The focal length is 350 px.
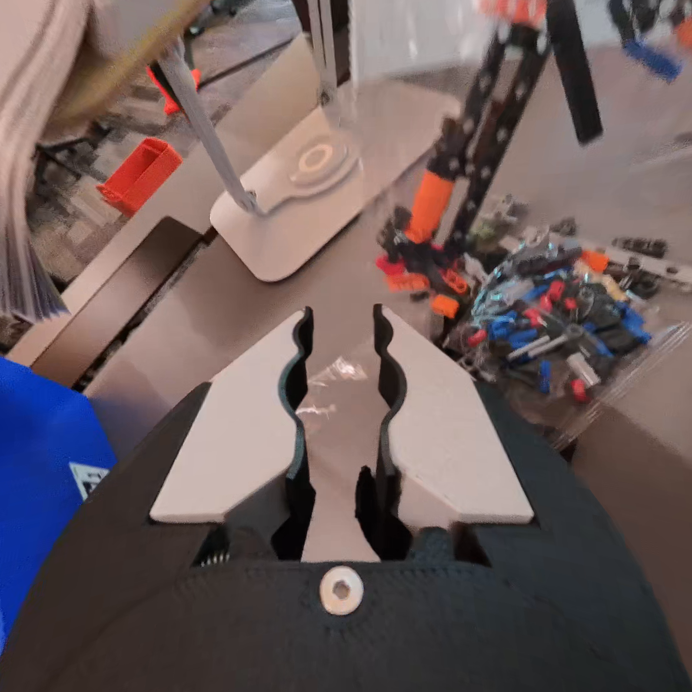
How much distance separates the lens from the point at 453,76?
323mm

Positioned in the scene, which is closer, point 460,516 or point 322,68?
point 460,516

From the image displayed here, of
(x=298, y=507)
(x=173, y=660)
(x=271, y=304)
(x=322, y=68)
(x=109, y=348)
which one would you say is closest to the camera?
(x=173, y=660)

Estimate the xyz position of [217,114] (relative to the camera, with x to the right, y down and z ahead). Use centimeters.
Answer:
(-87.6, -158.1, 239.8)

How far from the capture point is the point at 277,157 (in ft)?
1.207

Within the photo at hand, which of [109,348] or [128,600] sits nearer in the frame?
[128,600]

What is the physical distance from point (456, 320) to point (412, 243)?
56 mm

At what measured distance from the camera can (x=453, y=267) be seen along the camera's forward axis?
18.7 cm

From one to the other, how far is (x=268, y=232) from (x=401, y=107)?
21.9cm

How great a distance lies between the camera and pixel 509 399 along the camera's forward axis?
184 mm

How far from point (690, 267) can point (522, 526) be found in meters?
0.198

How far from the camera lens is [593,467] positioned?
6.22 inches

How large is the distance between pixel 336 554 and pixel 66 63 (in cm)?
25.8

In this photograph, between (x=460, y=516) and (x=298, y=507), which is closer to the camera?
(x=460, y=516)

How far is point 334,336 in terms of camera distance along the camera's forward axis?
0.246 metres

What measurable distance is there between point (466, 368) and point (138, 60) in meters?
0.222

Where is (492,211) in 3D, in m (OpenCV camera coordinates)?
(0.099, -0.091, 0.237)

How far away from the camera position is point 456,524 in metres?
0.062

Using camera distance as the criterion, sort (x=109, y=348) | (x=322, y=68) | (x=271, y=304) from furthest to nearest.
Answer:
(x=109, y=348) > (x=322, y=68) > (x=271, y=304)

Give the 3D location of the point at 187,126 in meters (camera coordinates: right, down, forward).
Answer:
(-1.124, -1.562, 2.499)

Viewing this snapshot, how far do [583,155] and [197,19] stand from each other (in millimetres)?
4724

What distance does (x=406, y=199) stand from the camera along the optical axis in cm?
27.3

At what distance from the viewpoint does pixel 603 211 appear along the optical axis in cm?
20.8
